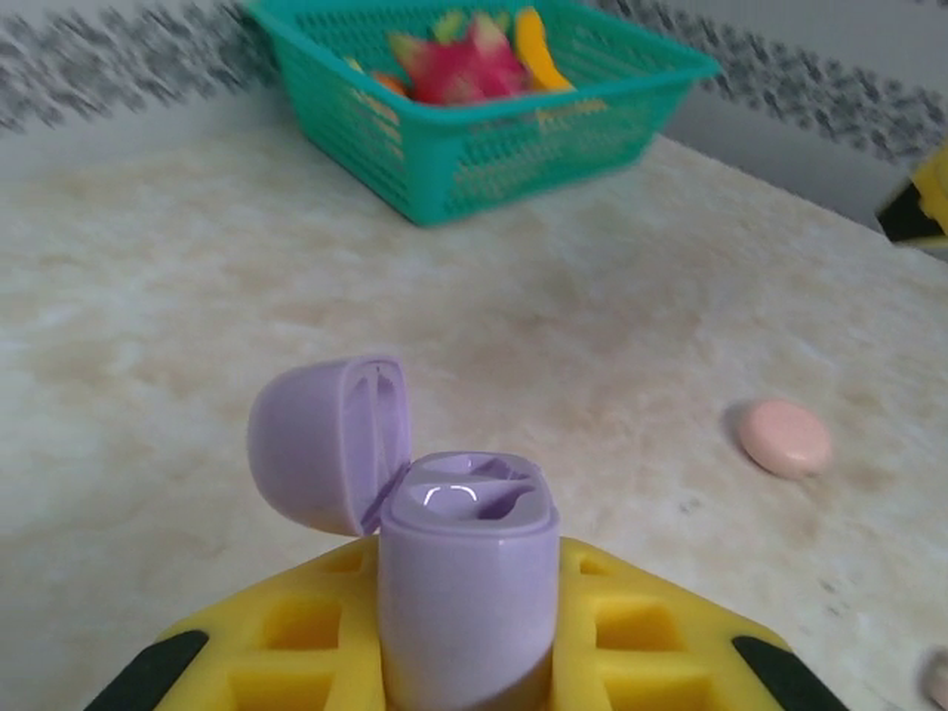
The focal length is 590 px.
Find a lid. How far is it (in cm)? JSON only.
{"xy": [328, 433], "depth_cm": 6.8}
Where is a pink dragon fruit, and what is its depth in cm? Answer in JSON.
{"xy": [471, 70], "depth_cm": 46.1}
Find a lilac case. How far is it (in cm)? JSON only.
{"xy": [468, 536], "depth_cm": 5.9}
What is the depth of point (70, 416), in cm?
28.5
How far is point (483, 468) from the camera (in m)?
0.086
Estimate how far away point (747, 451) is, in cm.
32.2
